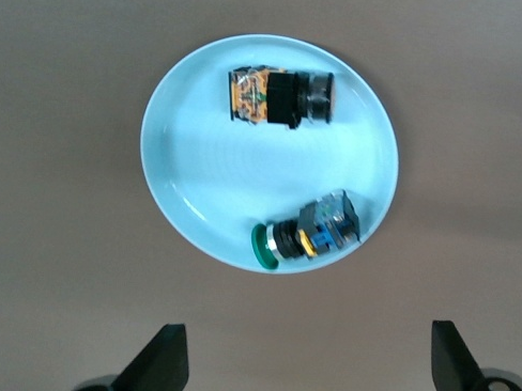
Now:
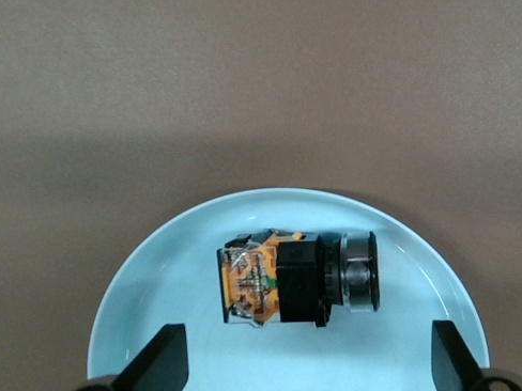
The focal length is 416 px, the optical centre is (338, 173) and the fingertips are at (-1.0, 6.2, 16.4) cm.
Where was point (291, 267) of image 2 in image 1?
[277, 88]
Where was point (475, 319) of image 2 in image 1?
[393, 143]
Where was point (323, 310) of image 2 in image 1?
[294, 119]
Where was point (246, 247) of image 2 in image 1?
[248, 72]
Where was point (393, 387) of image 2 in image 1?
[337, 179]
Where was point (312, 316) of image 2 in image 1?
[287, 122]
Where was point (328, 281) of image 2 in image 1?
[299, 100]
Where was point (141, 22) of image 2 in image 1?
out of view
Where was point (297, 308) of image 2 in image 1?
[278, 115]
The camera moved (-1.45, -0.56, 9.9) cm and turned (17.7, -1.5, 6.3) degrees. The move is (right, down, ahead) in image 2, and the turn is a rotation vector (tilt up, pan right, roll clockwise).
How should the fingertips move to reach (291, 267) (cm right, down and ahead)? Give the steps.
Match in image 1: (277, 88)
Lens distortion: small
With the camera's turn undone = (277, 88) rotated by (-17.7, 1.5, -6.3) degrees = (287, 224)
Shift in y = 224 − 267 = -43 px
Pixels from centre = 224 − 173 = 51 px
Depth = (focal length × move down − pixels from centre × move ahead) ÷ shift = (416 × (-0.56) − 51 × 9.9) ÷ (-43) = (-232.96 − 504.9) ÷ (-43) = -737.86 ÷ (-43) = 17.2 cm
Right of the camera = (x − centre x) × depth ÷ focal length = (291 − 338) × 17.2 ÷ 416 = -1.9 cm
Down from the camera = (y − centre y) × depth ÷ focal length = (267 − 173) × 17.2 ÷ 416 = 3.9 cm
From the fingertips = (right, down, depth) − fingertips = (-1.9, 3.9, 17.2) − (-1.0, 6.2, 16.4) = (-0.9, -2.3, 0.8) cm
Between the fingers? no
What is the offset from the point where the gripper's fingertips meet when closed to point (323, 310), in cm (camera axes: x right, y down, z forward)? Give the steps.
Match in image 1: (294, 119)
Lens distortion: small
With the camera's turn undone = (294, 119) rotated by (-17.7, 1.5, -6.3) degrees = (306, 253)
Shift in y = 253 − 310 = -57 px
Pixels from centre = 253 − 173 = 80 px
Depth = (focal length × move down − pixels from centre × move ahead) ÷ shift = (416 × (-0.56) − 80 × 9.9) ÷ (-57) = (-232.96 − 792) ÷ (-57) = -1024.96 ÷ (-57) = 18.0 cm
Right of the camera = (x − centre x) × depth ÷ focal length = (323 − 338) × 18.0 ÷ 416 = -0.6 cm
Down from the camera = (y − centre y) × depth ÷ focal length = (310 − 173) × 18.0 ÷ 416 = 5.9 cm
From the fingertips = (right, down, depth) − fingertips = (-0.6, 5.9, 18.0) − (-1.0, 6.2, 16.4) = (0.4, -0.3, 1.6) cm
Between the fingers? maybe
